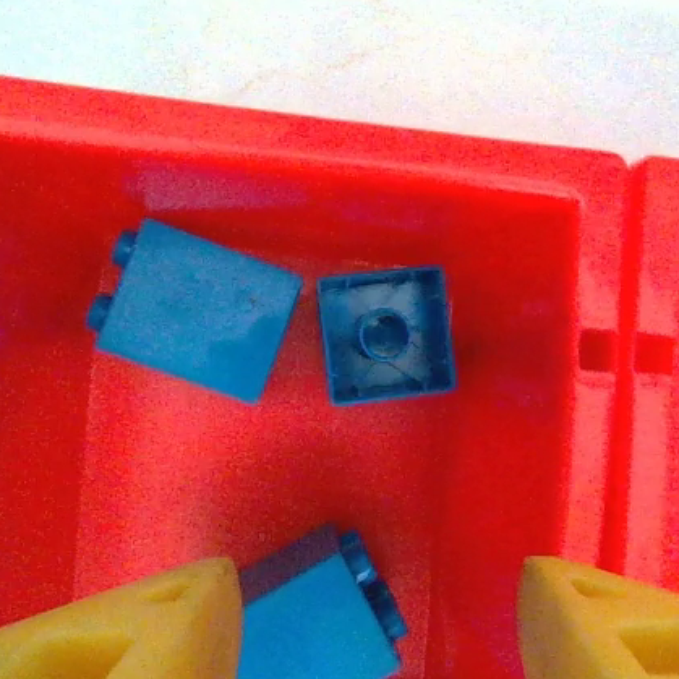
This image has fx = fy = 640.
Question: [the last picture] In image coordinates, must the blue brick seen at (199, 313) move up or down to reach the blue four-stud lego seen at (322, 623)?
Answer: down

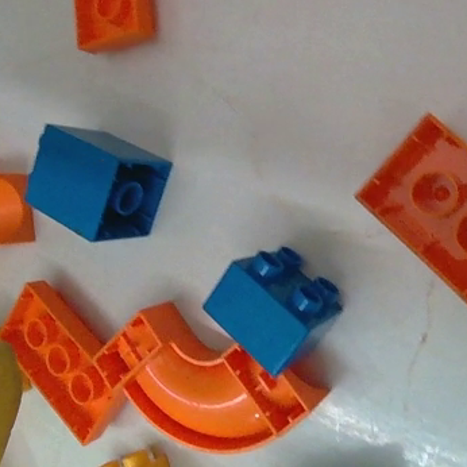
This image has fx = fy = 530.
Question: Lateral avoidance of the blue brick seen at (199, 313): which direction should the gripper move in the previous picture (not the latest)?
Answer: right

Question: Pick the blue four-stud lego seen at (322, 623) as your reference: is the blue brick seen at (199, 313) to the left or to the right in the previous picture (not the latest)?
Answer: left

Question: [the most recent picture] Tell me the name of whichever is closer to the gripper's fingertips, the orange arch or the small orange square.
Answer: orange arch

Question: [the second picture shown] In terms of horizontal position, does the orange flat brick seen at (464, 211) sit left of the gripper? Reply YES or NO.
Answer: NO

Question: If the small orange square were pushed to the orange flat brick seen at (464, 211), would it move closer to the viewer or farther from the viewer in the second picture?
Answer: closer

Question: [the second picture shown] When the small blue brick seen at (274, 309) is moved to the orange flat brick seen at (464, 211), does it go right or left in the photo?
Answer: right

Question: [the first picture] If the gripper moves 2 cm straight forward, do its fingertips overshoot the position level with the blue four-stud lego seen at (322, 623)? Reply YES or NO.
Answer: NO

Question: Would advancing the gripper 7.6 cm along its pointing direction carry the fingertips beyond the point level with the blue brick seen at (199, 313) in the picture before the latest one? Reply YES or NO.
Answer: YES

